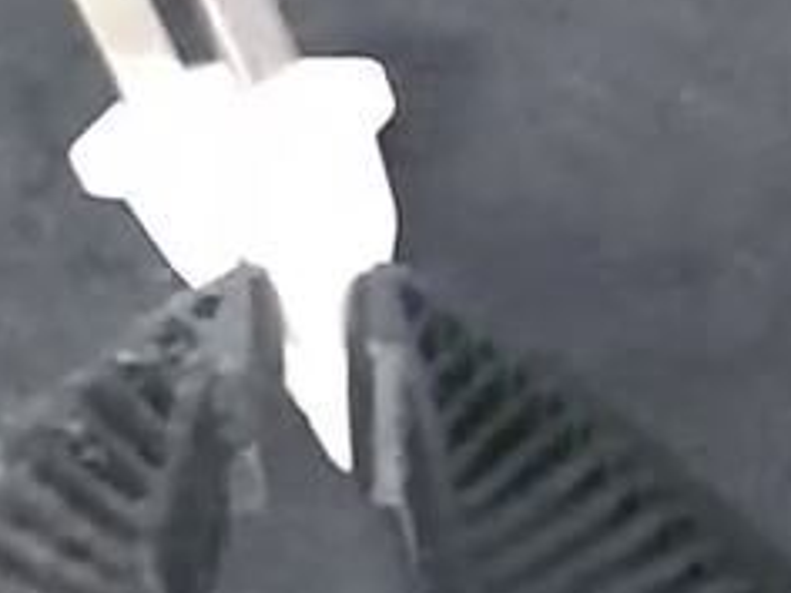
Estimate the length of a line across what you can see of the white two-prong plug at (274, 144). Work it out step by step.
True size ~ 2.3 cm
Edge pixels: (159, 250), (369, 58)
Apparent size = sqrt((369 - 159)**2 + (250 - 58)**2) = 285 px
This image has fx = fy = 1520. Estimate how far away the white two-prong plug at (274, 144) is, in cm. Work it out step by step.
Distance from the camera = focal length * true size / apparent size = 1520 * 2.3 / 285 = 12.3 cm
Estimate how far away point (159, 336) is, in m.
0.114
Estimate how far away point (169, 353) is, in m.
0.112
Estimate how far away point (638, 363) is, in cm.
13.1
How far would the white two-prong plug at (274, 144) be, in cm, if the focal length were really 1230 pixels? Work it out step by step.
Distance from the camera = focal length * true size / apparent size = 1230 * 2.3 / 285 = 9.9 cm
